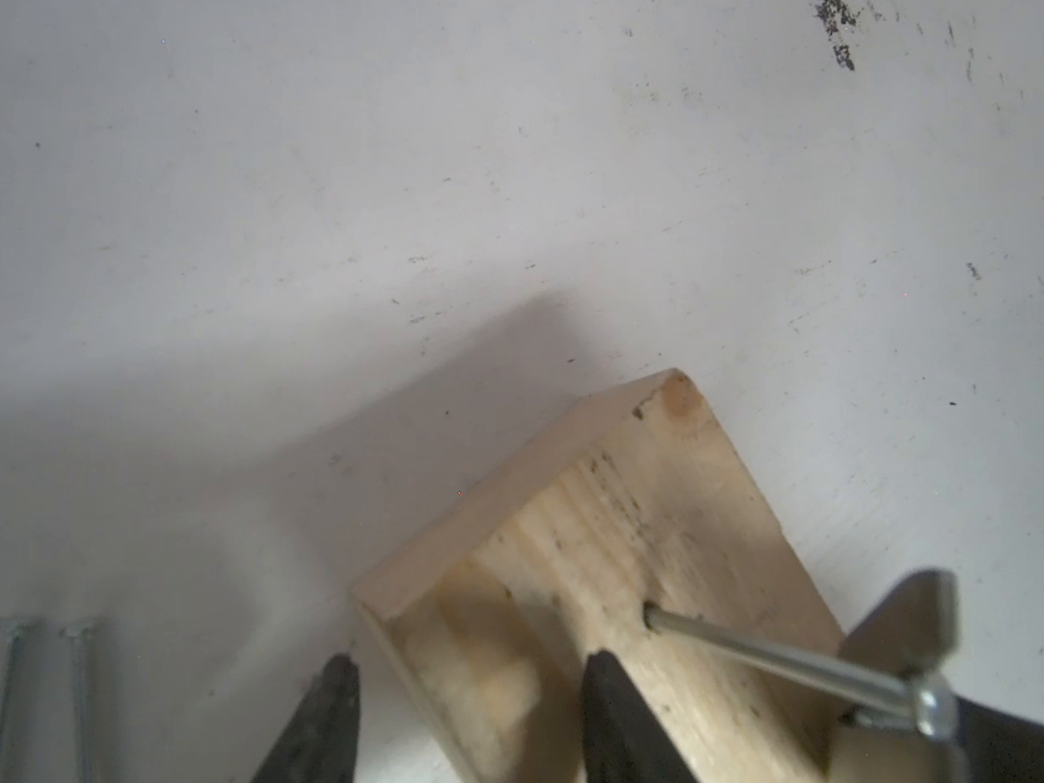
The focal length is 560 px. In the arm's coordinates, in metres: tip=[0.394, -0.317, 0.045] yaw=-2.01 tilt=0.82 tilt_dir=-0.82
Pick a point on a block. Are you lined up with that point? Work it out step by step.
Block: pixel (662, 496)
Going straight down, the gripper lands at: (465, 678)
Offset right in the image ~ 0.039 m
Offset up in the image ~ 0.028 m
Image right, in the arm's axes = (cos(yaw), sin(yaw)) = (cos(-2.01), sin(-2.01)) = (-0.425, -0.905)
Image up, in the arm's axes = (-sin(yaw), cos(yaw)) = (0.905, -0.425)
Move = offset right * image right + offset up * image up = 0.039 * (-0.425, -0.905) + 0.028 * (0.905, -0.425) = (0.009, -0.047) m
Target = tip + move = (0.394, -0.317) + (0.009, -0.047) = (0.403, -0.364) m
Distance to move = sqrt(0.009**2 + (-0.047)**2) = 0.048 m
Lined up (within 0.02 m)? 0.048 >= 0.02, so no
